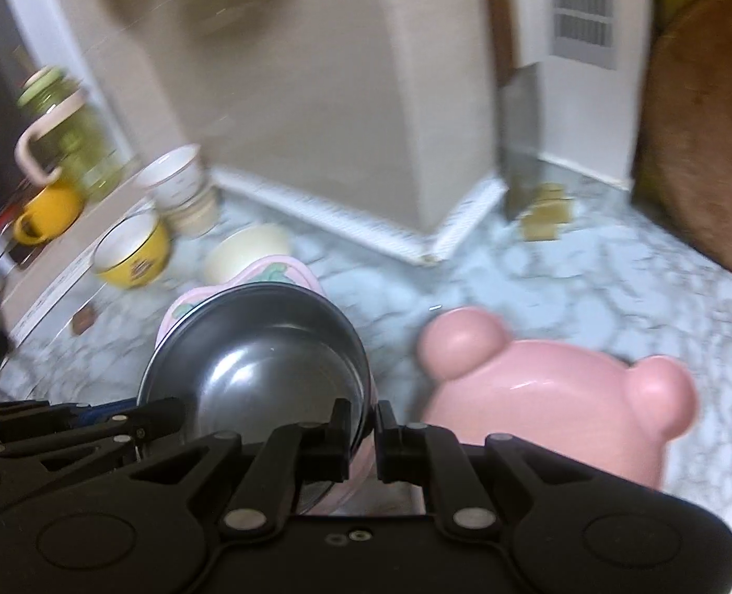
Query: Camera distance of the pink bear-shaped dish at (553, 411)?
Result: That's 275mm.
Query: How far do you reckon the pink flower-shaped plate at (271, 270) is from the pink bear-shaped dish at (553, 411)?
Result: It's about 237mm.
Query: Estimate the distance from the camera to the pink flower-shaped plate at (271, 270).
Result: Roughly 196mm from the viewpoint.
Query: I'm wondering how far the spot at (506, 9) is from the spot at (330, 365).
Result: The distance is about 346mm.
